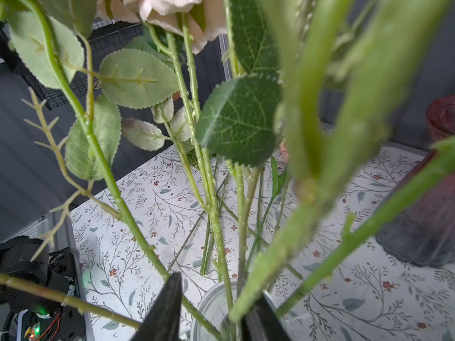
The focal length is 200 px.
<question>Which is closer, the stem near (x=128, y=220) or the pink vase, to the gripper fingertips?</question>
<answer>It's the stem.</answer>
